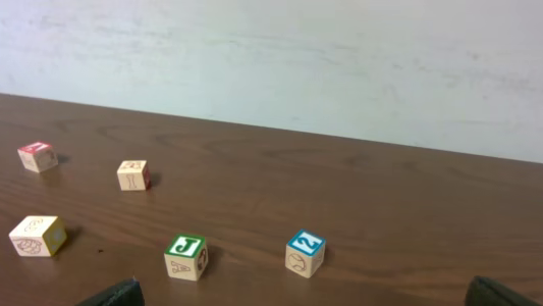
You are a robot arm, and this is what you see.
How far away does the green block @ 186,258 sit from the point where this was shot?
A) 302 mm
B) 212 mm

A

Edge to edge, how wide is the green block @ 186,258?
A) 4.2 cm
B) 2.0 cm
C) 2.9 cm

A

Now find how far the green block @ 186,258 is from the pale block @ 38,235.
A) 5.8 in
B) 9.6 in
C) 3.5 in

A

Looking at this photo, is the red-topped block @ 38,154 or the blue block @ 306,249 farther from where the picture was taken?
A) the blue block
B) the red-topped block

B

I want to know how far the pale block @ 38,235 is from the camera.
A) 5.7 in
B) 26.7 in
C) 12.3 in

C

